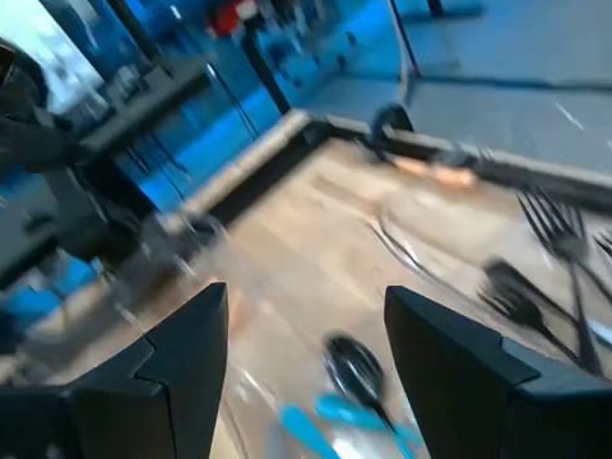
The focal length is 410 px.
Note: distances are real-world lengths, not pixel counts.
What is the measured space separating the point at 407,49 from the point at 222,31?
3.637 feet

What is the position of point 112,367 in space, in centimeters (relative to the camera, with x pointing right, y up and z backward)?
(-2.9, -2.1, -6.0)

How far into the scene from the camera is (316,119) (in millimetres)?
717

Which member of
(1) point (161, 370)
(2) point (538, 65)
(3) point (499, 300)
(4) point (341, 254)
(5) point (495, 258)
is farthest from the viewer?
(2) point (538, 65)

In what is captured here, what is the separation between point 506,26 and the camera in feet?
8.374

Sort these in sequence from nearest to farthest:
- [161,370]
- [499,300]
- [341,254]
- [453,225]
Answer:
[161,370], [499,300], [453,225], [341,254]

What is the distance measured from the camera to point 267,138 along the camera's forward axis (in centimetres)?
79.0

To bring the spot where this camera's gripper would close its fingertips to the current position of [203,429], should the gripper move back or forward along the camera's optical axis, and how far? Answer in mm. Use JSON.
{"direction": "back", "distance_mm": 32}

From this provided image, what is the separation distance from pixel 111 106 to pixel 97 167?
0.167m

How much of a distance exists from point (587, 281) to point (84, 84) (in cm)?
320.9

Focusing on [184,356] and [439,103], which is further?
[439,103]

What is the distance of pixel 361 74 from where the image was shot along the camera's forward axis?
120.48 inches

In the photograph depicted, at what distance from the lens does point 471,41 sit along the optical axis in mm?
2628

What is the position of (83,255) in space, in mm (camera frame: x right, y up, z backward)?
(-295, -35, -526)

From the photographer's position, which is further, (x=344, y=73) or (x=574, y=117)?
(x=344, y=73)

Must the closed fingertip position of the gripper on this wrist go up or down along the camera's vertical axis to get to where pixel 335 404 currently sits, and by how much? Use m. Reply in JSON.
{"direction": "down", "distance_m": 0.126}

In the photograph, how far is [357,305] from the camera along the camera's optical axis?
417 mm

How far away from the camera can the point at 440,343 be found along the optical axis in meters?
0.080

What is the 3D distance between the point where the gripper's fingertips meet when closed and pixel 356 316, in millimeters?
308

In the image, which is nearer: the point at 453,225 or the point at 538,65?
the point at 453,225

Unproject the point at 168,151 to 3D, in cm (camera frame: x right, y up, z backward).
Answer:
(-116.3, 66.4, -342.3)

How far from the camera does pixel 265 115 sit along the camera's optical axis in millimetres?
3173

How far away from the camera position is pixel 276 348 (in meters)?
0.423

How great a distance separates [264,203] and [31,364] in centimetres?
37.8

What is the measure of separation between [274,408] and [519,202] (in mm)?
305

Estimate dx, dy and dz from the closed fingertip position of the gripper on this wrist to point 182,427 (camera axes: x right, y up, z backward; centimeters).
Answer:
(-2.3, -1.3, 4.5)

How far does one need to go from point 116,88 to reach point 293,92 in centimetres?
255.1
